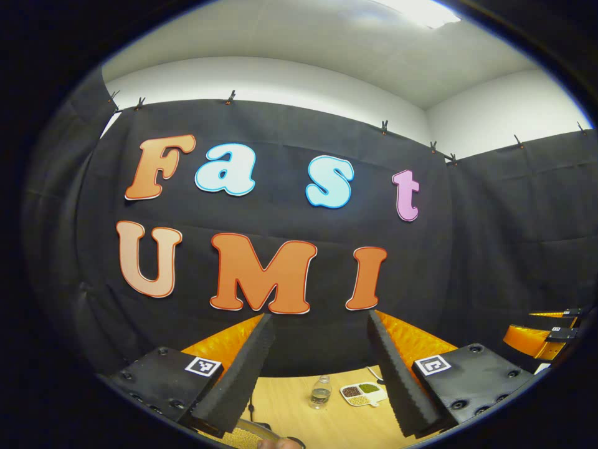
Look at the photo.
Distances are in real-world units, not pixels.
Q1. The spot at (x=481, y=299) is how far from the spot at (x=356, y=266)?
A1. Approx. 22 inches

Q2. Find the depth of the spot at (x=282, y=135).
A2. Approx. 25 inches

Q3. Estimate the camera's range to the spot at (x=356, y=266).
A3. Approx. 26 inches

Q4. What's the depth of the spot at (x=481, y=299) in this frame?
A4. Approx. 19 inches

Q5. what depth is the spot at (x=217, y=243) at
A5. Approx. 22 inches

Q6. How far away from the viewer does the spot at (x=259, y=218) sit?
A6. Approx. 24 inches

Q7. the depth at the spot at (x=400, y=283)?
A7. Approx. 27 inches

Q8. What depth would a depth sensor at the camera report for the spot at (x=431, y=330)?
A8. Approx. 26 inches

